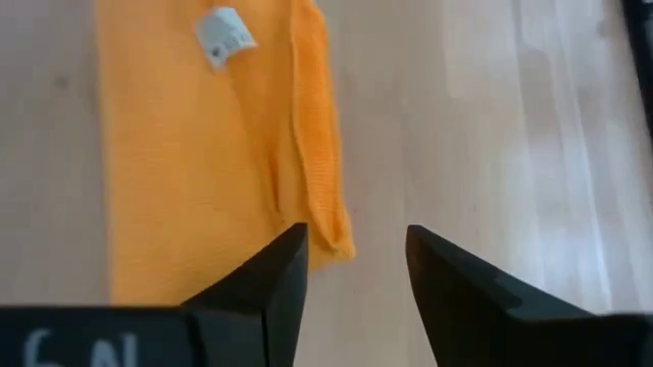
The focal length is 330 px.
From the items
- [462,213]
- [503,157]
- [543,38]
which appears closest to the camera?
[462,213]

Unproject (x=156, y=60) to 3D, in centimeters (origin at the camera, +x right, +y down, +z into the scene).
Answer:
(-8.3, -6.0, 16.0)

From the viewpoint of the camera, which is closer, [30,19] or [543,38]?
[30,19]

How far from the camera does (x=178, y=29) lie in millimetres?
166

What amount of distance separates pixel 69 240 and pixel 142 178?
3.7cm

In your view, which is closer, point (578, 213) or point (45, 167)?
point (45, 167)

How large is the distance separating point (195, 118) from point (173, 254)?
66 millimetres

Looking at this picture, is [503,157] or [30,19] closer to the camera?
[30,19]

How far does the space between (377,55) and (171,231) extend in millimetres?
173

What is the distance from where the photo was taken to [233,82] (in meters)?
0.17

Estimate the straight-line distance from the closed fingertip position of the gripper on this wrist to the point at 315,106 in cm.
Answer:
9.1

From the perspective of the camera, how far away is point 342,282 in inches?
7.32

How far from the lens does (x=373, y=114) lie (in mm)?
219

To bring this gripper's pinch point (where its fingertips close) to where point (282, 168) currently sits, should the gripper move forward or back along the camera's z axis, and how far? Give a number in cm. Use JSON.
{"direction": "forward", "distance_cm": 6.2}

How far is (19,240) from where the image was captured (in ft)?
0.42

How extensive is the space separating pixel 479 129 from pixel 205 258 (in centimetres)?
22.4

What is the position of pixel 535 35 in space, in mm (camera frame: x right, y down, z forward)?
(213, -152, 334)

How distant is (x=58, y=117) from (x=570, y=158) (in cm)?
39.7

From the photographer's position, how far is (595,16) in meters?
0.41

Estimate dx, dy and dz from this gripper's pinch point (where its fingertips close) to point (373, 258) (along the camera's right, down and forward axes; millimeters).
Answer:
(18, 26, 89)

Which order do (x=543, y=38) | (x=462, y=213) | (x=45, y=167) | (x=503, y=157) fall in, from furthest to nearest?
(x=543, y=38) > (x=503, y=157) > (x=462, y=213) > (x=45, y=167)

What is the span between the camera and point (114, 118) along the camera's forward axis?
149mm

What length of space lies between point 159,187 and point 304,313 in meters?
0.10

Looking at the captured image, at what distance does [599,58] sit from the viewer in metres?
0.39

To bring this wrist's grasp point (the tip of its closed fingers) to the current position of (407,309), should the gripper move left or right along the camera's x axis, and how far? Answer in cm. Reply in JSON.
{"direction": "right", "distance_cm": 3.9}

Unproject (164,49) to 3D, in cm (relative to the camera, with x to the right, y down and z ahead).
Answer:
(-8.0, -6.7, 16.2)

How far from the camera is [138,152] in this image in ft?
0.49
